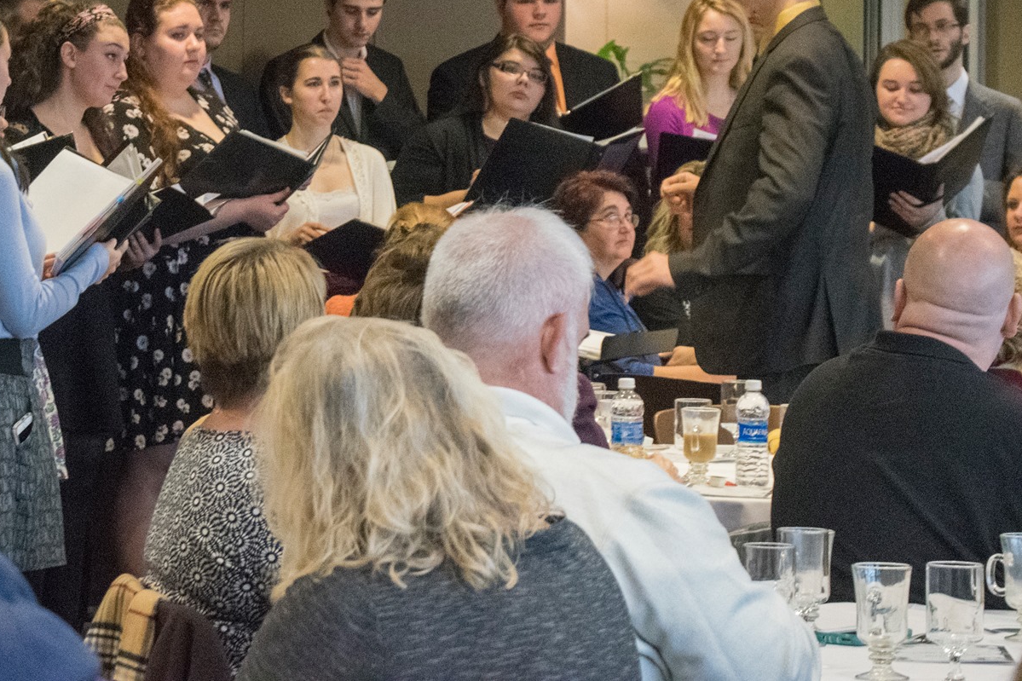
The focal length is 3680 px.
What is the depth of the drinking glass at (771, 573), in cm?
529.4
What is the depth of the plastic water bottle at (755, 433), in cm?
751.0
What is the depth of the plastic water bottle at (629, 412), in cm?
781.8
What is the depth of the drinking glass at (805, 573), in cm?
532.5
